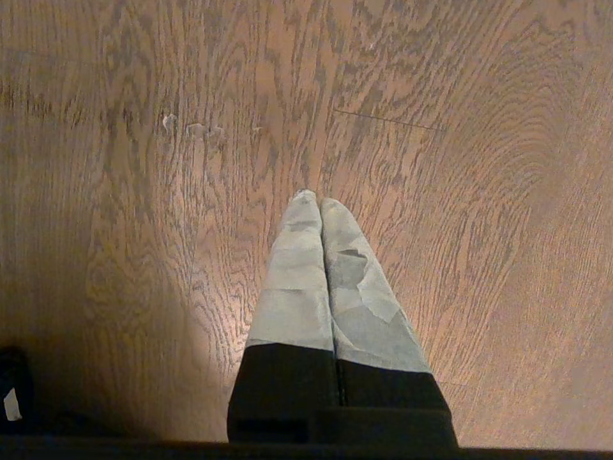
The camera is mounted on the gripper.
In camera coordinates, the spot at pixel [75, 264] has a depth of 506 mm.
The spot at pixel [207, 182] sits 489 mm from the camera.
The photo places the spot at pixel [222, 98] at a depth of 464 mm.
